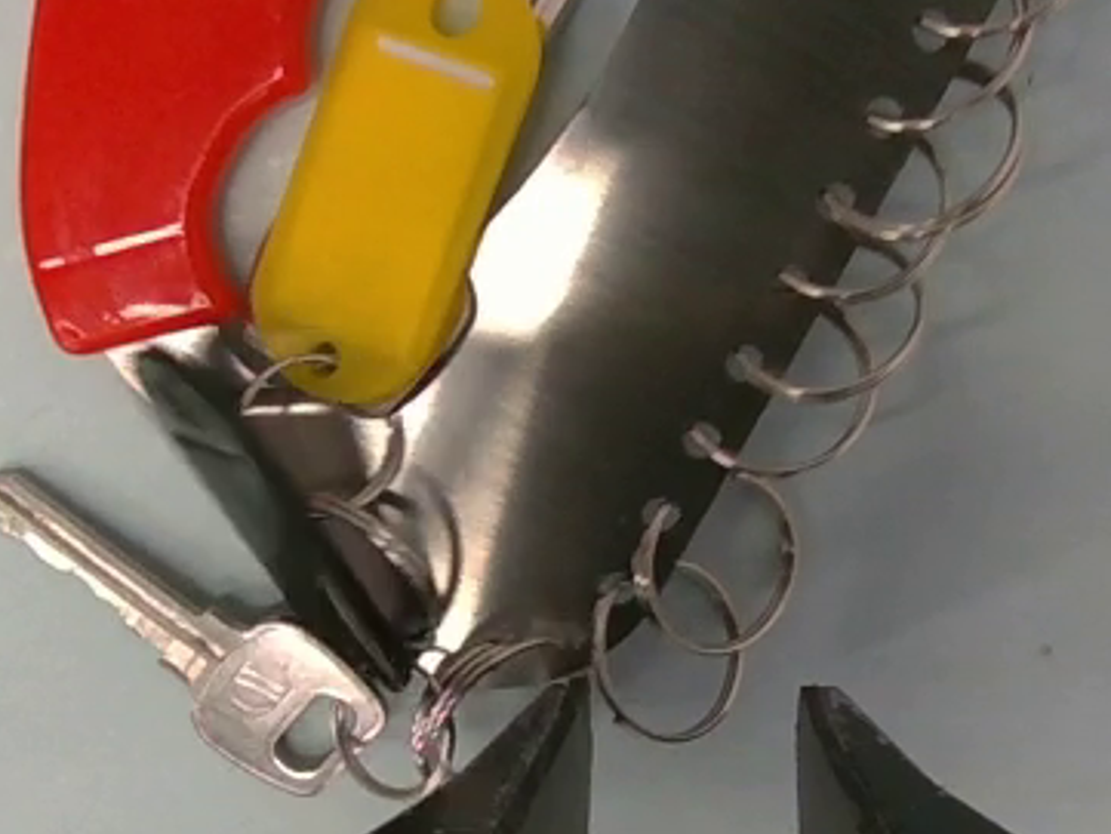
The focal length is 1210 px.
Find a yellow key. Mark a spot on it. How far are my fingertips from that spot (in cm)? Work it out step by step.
Where the fingertips would meet: at (690, 707), depth ≈ 14.9 cm
Yellow key: at (429, 84), depth ≈ 12.4 cm
Forward = object depth - fingertip depth = 12.4 - 14.9 = -2.5 cm
Right of the fingertips ≈ -2.7 cm
Down from the fingertips ≈ -6.7 cm
Distance = √(forward² + right² + down²) = √((-2.5)² + (-2.7)² + (-6.7)²) = 7.6 cm
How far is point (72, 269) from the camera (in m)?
0.127
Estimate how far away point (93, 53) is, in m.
0.121
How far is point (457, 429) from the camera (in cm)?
13.7
